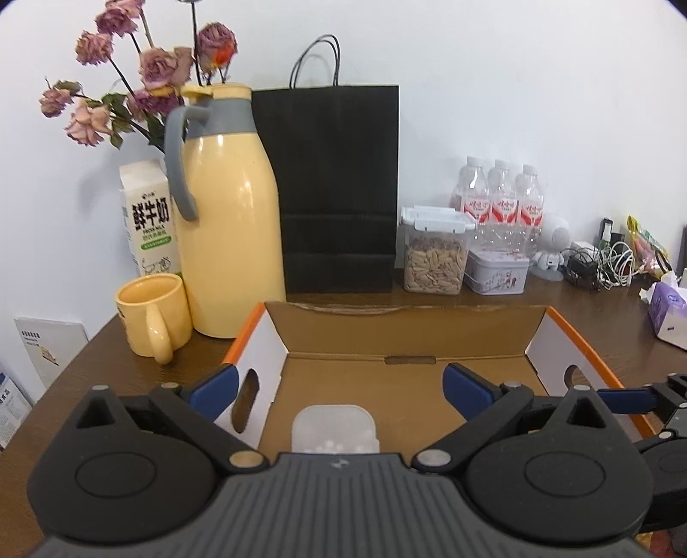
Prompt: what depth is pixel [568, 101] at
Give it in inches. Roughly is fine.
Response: 19 inches

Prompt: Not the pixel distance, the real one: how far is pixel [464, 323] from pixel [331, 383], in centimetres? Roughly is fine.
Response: 16 centimetres

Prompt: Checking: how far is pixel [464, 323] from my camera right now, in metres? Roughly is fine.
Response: 0.33 metres

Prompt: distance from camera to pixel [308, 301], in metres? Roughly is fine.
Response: 0.50 metres

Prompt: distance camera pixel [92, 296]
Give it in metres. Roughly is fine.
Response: 0.65 metres

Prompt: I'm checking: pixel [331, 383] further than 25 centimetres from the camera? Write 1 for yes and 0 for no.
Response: 1

